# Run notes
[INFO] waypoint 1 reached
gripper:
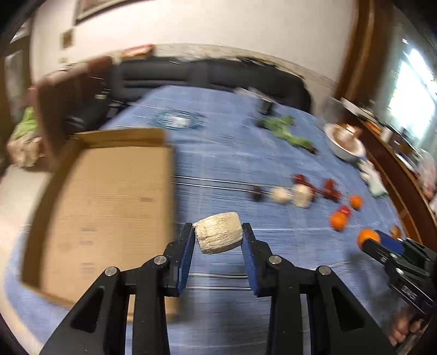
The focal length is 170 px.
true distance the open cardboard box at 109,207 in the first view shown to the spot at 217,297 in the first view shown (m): 0.19
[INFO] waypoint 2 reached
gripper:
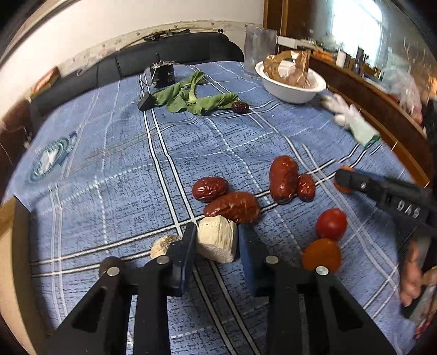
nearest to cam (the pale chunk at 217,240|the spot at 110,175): pale chunk at 217,240
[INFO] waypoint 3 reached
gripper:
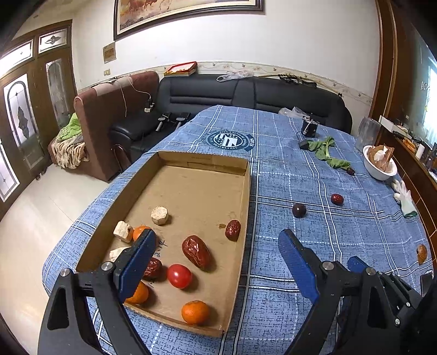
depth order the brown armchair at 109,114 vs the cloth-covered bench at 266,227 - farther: brown armchair
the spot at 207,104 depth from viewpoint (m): 1.36
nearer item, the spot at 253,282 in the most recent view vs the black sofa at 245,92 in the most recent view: spot at 253,282 in the most recent view
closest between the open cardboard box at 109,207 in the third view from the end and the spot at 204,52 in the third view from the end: open cardboard box at 109,207 in the third view from the end
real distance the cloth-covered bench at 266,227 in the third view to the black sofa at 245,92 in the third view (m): 1.28
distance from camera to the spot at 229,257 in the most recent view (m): 0.22
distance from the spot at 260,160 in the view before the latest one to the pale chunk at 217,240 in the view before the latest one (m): 0.11
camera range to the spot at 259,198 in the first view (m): 0.26
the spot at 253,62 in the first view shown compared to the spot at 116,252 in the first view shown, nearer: spot at 116,252 in the first view shown
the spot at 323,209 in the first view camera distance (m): 0.27
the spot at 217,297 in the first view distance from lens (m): 0.15
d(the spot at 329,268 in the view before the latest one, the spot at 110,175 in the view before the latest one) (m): 0.22
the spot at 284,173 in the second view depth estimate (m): 0.14
